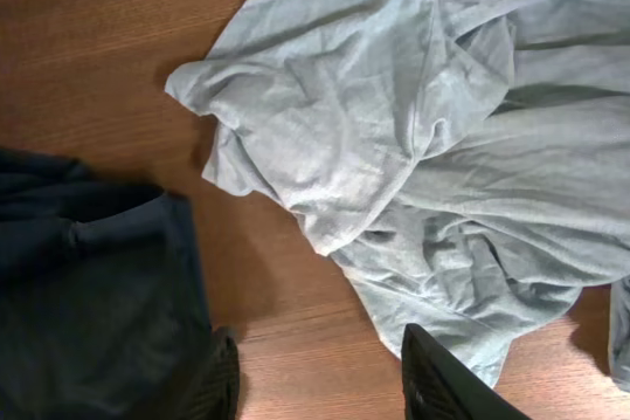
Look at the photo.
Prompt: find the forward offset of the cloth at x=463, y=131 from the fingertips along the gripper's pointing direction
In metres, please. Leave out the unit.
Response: 0.211

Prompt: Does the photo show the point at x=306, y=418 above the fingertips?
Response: no

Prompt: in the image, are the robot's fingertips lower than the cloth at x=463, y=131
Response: yes

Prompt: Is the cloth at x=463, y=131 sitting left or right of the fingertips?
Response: right

